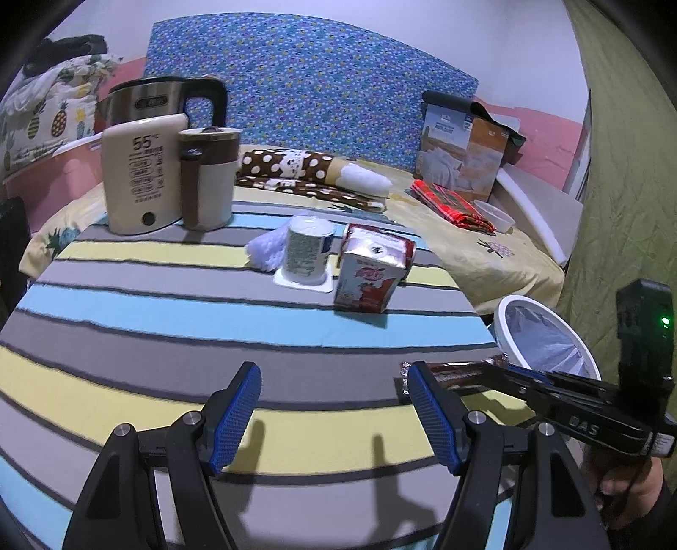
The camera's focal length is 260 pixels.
Q: From the camera, how far is the bed at (499, 263) in centimetres? Round it.
A: About 68 cm.
Q: Locate a blue flowered headboard and estimate the distance from the camera (centimetres).
A: (322, 97), 107 cm
